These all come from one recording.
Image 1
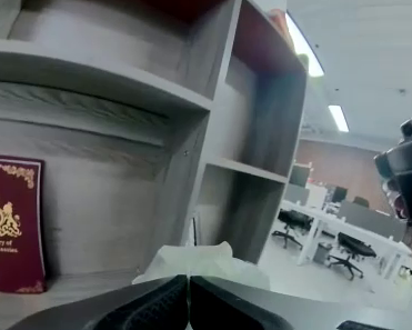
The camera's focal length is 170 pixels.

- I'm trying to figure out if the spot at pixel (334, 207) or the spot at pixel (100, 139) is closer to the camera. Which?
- The spot at pixel (100, 139), I think.
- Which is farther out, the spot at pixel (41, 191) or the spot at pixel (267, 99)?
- That's the spot at pixel (267, 99).
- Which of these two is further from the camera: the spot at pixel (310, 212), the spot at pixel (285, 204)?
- Probably the spot at pixel (285, 204).
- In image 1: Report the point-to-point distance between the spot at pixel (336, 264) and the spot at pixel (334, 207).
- Just about 1.88 meters.
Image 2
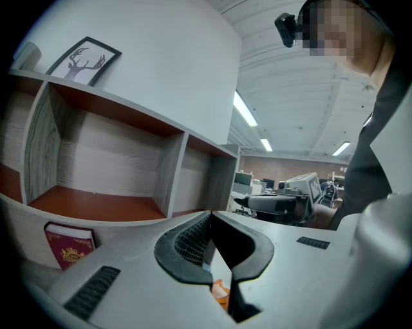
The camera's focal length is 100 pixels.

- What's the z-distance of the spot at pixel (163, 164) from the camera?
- I'd estimate 0.26 meters.
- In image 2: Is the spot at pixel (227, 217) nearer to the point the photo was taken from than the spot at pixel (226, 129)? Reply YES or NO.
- YES
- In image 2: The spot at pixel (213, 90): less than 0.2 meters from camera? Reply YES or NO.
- NO
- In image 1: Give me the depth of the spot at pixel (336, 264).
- Around 2.07 meters.
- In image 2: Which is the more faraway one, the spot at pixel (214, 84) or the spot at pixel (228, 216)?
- It would be the spot at pixel (214, 84).
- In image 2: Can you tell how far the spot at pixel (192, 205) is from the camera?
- It's roughly 0.42 meters from the lens.
